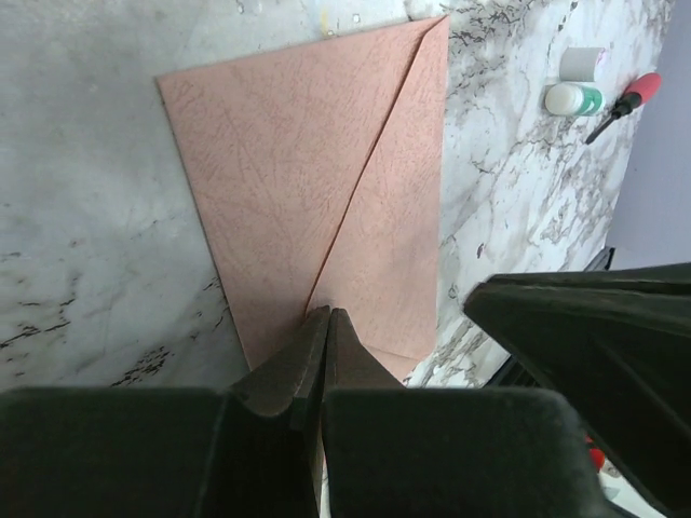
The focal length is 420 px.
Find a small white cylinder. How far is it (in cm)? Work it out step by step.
Position in the image: (581, 62)
Endpoints: (583, 48), (583, 81)
Apparent size = 81 - 48 = 33 px
Actual size ~ 2.0 cm
Distance = focal length * actual size / apparent size = 420 * 2.0 / 33 = 25.5 cm
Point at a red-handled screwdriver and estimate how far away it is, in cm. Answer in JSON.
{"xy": [639, 92], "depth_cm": 41.6}
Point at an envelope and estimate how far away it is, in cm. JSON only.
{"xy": [310, 142], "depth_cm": 12.5}
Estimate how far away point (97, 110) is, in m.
0.08
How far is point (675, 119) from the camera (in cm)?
54.3
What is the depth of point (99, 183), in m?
0.09
